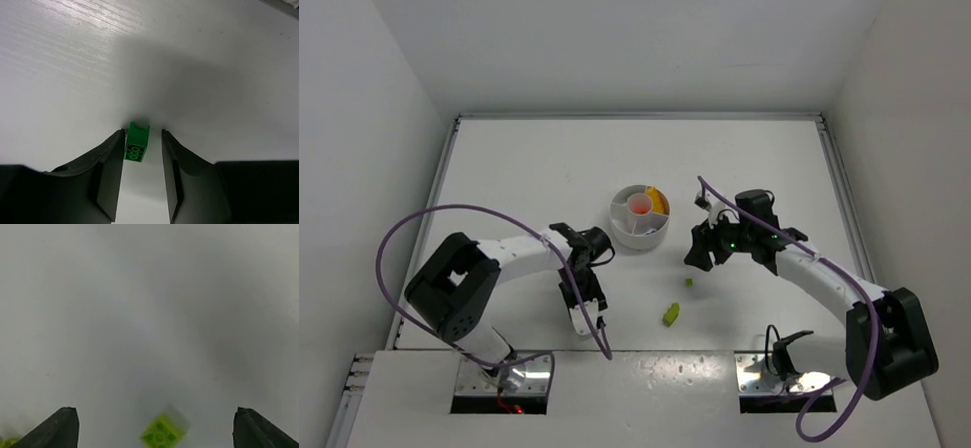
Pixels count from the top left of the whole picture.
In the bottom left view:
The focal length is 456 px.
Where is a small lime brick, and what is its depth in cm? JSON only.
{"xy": [161, 436], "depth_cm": 23.1}
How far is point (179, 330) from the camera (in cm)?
23.9
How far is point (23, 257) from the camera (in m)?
0.267
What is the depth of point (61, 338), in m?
0.260
